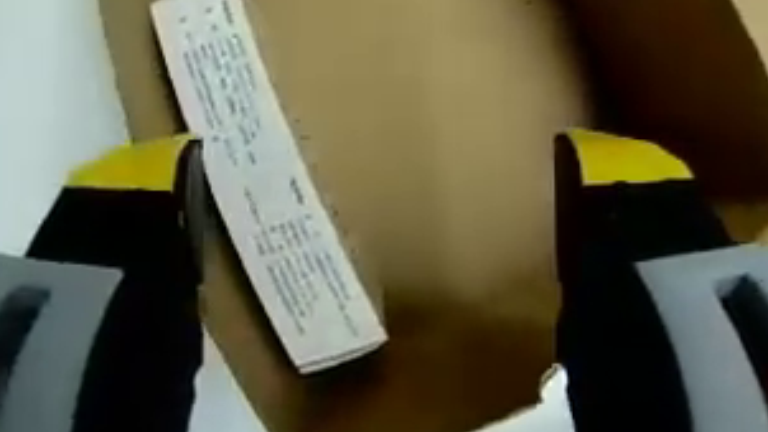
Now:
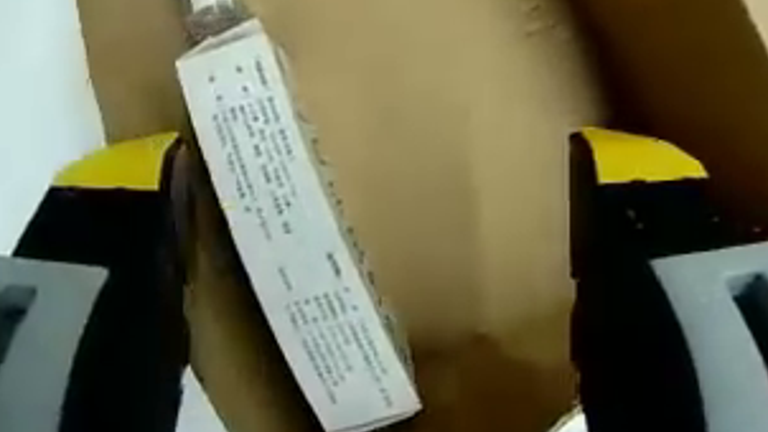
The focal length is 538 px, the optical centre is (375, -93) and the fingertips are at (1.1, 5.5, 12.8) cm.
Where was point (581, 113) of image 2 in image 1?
[559, 84]
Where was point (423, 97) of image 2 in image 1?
[405, 66]
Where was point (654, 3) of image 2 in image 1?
out of view
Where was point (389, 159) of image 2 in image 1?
[371, 122]
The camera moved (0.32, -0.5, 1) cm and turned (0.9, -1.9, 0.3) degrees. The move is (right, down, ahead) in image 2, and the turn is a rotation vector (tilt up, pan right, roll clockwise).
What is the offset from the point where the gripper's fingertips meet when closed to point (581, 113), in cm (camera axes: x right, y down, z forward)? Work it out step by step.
Same point in image 1: (559, 84)
Lens distortion: too large to triangulate
Depth ≈ 18.1 cm
Right of the camera ≈ 7.7 cm
Down from the camera ≈ 7.7 cm
Offset = (right, down, depth) - fingertips = (7.7, 7.7, 18.1) - (1.1, 5.5, 12.8) = (6.6, 2.2, 5.3) cm
Between the fingers? no
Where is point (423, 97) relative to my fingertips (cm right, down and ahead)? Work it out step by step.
Same point in image 1: (405, 66)
Lens distortion: too large to triangulate
Depth ≈ 18.7 cm
Right of the camera ≈ 1.7 cm
Down from the camera ≈ 6.9 cm
Offset = (right, down, depth) - fingertips = (1.7, 6.9, 18.7) - (1.1, 5.5, 12.8) = (0.6, 1.4, 5.9) cm
Between the fingers? no
